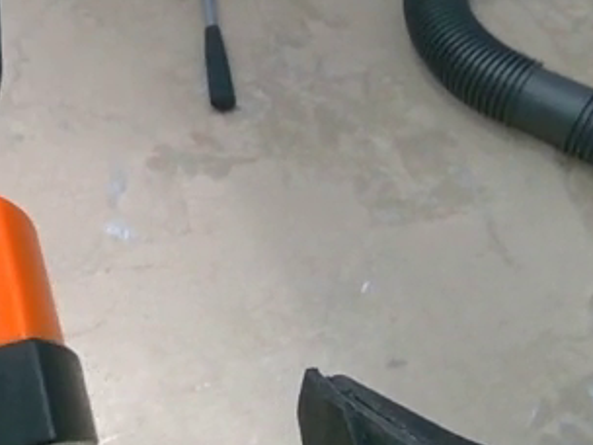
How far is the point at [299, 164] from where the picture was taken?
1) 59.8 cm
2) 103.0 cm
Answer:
1)
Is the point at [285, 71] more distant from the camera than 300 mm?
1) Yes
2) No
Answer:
1)
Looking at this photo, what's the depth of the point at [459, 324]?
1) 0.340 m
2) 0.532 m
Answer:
2)
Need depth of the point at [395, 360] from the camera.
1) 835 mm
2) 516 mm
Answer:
2)
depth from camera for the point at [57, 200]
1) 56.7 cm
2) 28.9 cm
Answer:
1)
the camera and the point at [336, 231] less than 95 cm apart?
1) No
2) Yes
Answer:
2)
